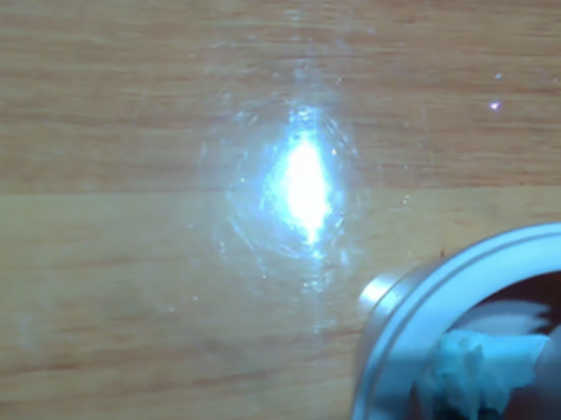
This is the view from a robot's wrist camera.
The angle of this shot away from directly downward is 6 degrees.
